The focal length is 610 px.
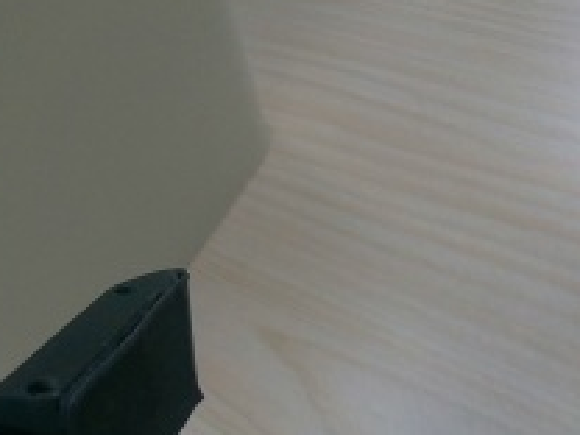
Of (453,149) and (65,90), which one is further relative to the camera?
(453,149)

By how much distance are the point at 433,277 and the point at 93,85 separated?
0.106 meters

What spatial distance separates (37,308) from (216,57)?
0.300 feet

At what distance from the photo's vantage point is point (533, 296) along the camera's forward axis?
16.6 centimetres

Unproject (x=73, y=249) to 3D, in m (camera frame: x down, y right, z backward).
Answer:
(0.009, -0.055, -0.164)

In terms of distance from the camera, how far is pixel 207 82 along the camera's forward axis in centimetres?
19.5

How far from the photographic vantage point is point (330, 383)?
0.540ft

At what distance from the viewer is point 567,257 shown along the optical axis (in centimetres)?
17.1

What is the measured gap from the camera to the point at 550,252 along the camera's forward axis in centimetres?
17.4

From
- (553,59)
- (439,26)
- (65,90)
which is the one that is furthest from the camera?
(439,26)

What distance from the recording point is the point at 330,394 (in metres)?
0.163

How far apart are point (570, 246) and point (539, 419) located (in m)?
0.056

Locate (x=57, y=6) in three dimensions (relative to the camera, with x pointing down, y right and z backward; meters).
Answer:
(-0.046, -0.050, -0.144)

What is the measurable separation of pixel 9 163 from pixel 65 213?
20 mm

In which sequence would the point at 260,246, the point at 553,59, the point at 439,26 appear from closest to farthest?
the point at 260,246
the point at 553,59
the point at 439,26

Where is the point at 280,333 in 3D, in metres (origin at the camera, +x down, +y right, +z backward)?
(0.034, -0.003, -0.179)

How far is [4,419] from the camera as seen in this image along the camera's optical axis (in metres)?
0.066

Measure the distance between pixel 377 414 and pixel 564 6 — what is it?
0.190m

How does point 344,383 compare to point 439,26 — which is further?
point 439,26

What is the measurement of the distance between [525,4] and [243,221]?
154 mm

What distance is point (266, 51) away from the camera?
0.267 meters

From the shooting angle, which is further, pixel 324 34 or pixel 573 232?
pixel 324 34

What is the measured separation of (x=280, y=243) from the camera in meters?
0.200
